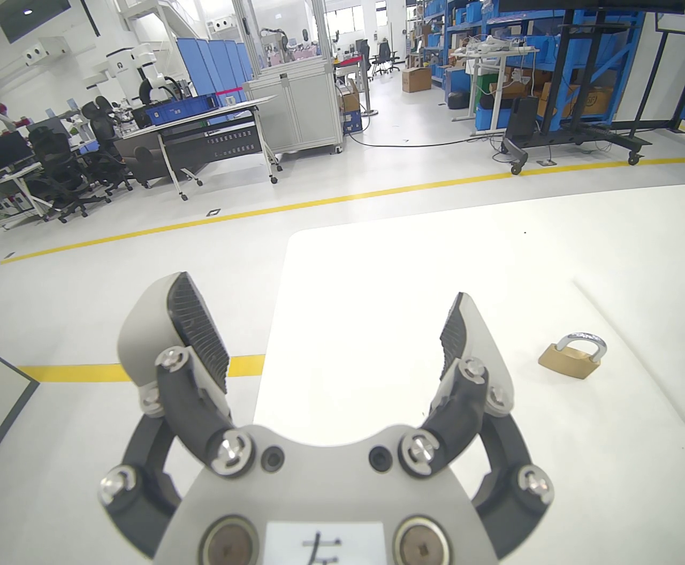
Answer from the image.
Quick one: the surface at (577, 475) or the surface at (456, 112), which is farther out from the camera?
=> The surface at (456, 112).
Please determine how far apart the surface at (484, 192) and the surface at (577, 475) are. Round it.
=> 7 feet.
Could you figure out which of the surface at (104, 412) and the surface at (477, 356) is farther away?
=> The surface at (104, 412).
If you measured straight from the surface at (204, 274) to the surface at (276, 16) with a ruler, what would you get? Round it.
=> 10 feet.
For this image, determine the depth of the surface at (204, 274). Round it.
=> 6 feet.
